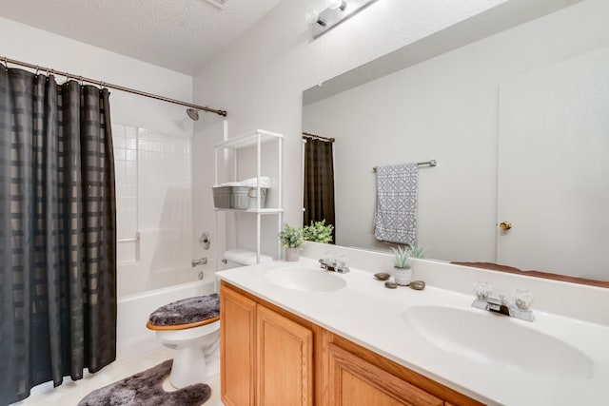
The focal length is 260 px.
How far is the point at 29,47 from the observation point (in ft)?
6.29

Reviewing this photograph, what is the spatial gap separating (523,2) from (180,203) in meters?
2.77

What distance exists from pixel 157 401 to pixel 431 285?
5.27 ft

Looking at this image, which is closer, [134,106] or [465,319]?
[465,319]

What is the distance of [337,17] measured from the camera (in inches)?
54.3

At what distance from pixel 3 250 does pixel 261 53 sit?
1.96 m

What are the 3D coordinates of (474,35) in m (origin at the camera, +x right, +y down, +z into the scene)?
(0.64, -0.63, 0.98)

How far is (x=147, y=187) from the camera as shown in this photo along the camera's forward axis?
97.0 inches

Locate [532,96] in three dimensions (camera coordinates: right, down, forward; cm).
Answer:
(75, -35, 85)

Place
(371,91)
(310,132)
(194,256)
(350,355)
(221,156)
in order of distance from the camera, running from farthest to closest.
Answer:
(194,256) > (221,156) > (310,132) > (371,91) > (350,355)

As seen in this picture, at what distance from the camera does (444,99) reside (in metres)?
1.05

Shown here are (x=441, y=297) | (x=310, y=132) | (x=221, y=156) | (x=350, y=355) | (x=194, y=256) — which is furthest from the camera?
(x=194, y=256)

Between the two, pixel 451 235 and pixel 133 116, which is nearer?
pixel 451 235

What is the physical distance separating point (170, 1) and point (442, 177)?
1.97 m

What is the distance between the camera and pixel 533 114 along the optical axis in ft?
2.80

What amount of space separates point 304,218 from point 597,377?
1.25 m

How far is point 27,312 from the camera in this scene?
1498 mm

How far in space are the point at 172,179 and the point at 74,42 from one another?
128 cm

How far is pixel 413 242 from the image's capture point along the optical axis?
1.15 meters

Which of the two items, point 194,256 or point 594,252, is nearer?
point 594,252

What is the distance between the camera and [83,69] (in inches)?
84.0

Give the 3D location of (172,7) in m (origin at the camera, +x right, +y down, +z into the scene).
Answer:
(-0.88, -1.31, 1.74)

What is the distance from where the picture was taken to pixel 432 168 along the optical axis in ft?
3.59
